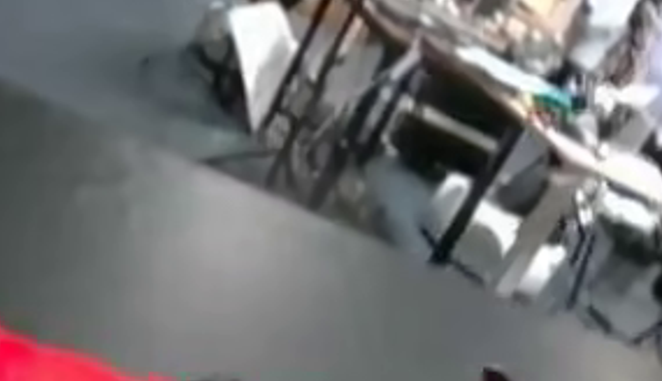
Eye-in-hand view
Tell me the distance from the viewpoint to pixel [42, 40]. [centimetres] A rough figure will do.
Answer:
Around 300 cm.
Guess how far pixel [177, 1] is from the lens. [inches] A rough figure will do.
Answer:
Roughly 179 in.
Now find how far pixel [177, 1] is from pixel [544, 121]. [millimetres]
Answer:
The distance is about 3282 mm.
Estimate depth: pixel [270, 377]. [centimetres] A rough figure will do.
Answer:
Looks like 41 cm.
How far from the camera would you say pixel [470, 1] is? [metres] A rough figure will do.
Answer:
Estimated at 4.05 m.
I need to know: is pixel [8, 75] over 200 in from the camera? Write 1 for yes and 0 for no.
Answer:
0
